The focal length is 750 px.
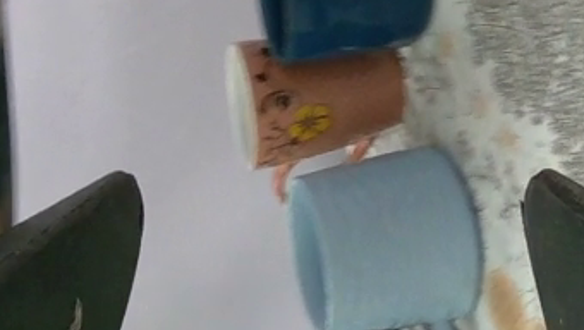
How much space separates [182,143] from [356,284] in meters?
0.298

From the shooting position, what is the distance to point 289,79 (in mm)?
438

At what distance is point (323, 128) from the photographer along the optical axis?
45.2 centimetres

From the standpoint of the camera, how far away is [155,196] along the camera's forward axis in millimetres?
662

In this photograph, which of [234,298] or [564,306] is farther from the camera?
[234,298]

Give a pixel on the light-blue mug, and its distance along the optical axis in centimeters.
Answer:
[382, 241], 38.8 centimeters

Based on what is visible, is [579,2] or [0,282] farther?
[579,2]

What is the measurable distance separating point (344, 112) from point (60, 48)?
9.85 inches

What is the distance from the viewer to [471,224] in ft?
1.304

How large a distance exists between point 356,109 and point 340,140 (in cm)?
2.2

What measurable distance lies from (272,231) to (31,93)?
0.821 ft

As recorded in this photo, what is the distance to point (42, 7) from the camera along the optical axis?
1.834ft

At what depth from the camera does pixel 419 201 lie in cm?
39.8

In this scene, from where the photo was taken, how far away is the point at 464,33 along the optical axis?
1.232ft

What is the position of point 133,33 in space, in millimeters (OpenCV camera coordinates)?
(-124, -104, 585)

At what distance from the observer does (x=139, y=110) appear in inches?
24.37

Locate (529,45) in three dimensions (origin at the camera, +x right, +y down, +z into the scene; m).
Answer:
(0.105, -0.052, 0.317)

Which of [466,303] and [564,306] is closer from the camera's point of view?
[564,306]
